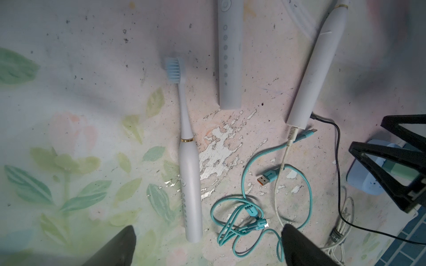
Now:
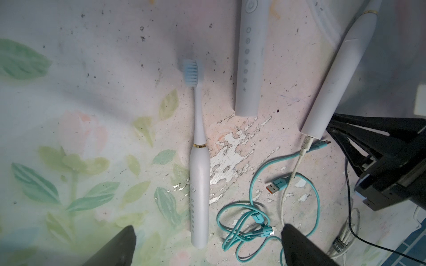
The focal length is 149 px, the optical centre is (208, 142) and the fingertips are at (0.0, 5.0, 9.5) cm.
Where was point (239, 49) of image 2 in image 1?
[218, 46]
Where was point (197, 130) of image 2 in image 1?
[184, 125]
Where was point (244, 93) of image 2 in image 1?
[226, 87]
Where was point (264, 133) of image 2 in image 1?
[251, 126]
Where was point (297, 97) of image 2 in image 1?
[280, 90]
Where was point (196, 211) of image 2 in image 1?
[188, 206]
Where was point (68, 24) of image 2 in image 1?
[54, 30]
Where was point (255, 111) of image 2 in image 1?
[238, 104]
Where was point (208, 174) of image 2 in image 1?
[198, 168]
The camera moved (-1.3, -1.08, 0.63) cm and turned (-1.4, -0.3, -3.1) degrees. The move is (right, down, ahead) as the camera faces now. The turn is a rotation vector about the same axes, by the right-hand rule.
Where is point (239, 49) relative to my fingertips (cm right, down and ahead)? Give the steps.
Same point in image 1: (218, 46)
Lens distortion: small
With the camera's turn undone = (218, 46) rotated by (1.4, 0.3, 3.1) degrees = (224, 41)
Parallax in x = 224 − 239 = -15 px
Pixels from centre = 224 − 208 = 16 px
Depth = (focal length × move right − pixels from centre × move ahead) ÷ parallax = (149 × (-1.3) − 16 × 0.63) ÷ (-15) = (-193.7 − 10.08) ÷ (-15) = -203.78 ÷ (-15) = 13.6 cm
Right of the camera ≈ 2.8 cm
Down from the camera ≈ -7.9 cm
From the fingertips = (right, down, depth) − fingertips = (2.8, -7.9, 13.6) − (0.0, 5.0, 9.5) = (2.8, -12.9, 4.1) cm
Between the fingers? no
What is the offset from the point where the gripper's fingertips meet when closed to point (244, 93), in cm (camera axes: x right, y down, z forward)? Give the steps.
Same point in image 1: (226, 87)
Lens distortion: small
With the camera's turn undone = (226, 87) rotated by (1.4, 0.3, 3.1) degrees = (230, 84)
Parallax in x = 230 − 244 = -14 px
Pixels from centre = 230 − 208 = 22 px
Depth = (focal length × move right − pixels from centre × move ahead) ÷ parallax = (149 × (-1.3) − 22 × 0.63) ÷ (-14) = (-193.7 − 13.86) ÷ (-14) = -207.56 ÷ (-14) = 14.8 cm
Right of the camera ≈ 3.7 cm
Down from the camera ≈ -4.6 cm
From the fingertips = (right, down, depth) − fingertips = (3.7, -4.6, 14.8) − (0.0, 5.0, 9.5) = (3.7, -9.6, 5.3) cm
Between the fingers? no
